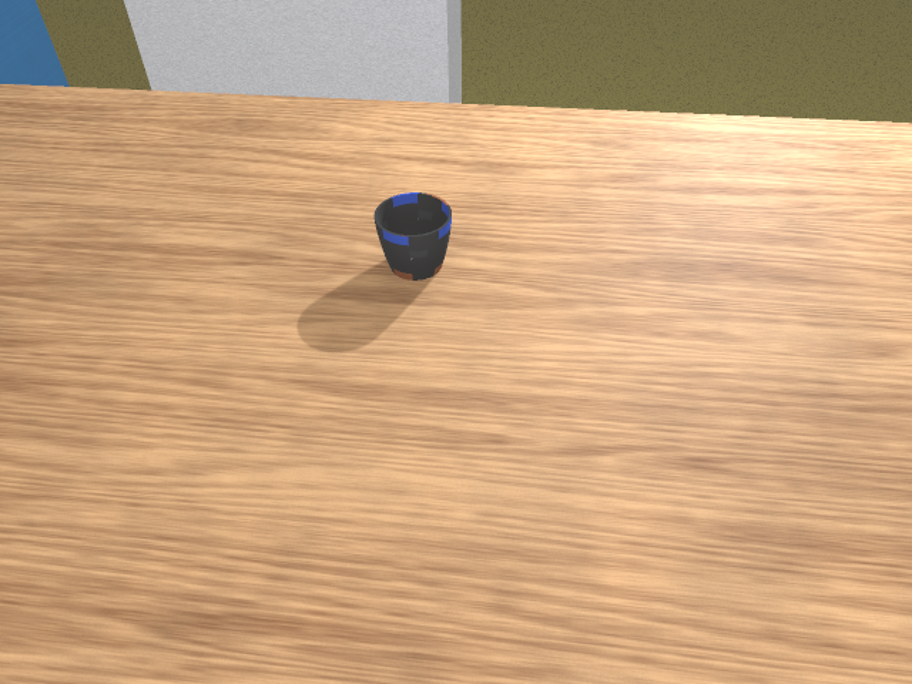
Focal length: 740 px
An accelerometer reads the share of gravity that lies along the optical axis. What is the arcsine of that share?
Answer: Approx. 44°.
